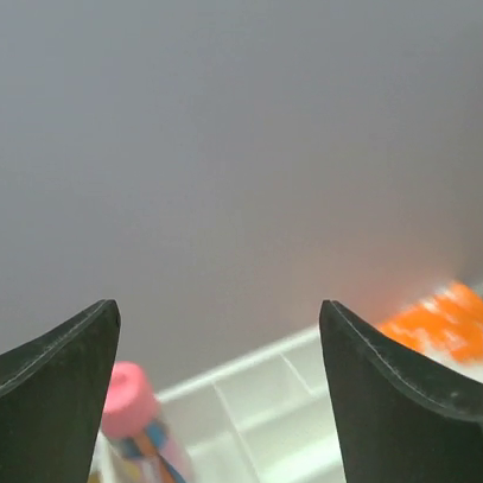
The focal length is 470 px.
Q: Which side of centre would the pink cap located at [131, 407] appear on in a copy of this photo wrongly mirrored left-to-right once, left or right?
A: right
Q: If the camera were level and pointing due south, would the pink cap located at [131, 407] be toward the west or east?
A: east
